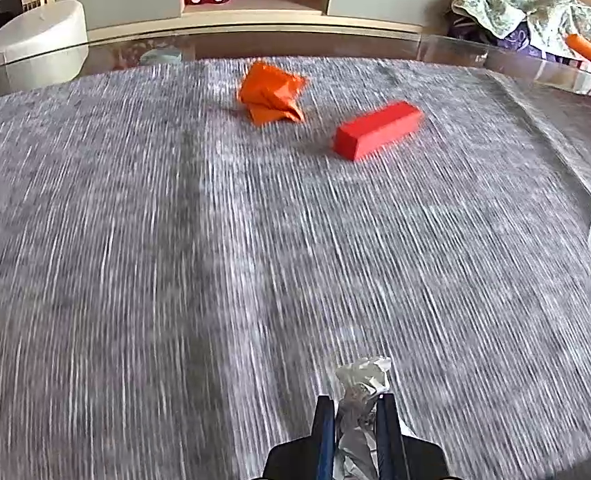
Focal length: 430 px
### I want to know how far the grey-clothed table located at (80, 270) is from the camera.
approx. 21.8 cm

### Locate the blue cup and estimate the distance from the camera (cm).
I don't see any blue cup in this image.

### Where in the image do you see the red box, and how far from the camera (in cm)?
(378, 128), 29.3 cm

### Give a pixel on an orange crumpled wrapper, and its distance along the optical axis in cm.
(272, 90), 30.4 cm

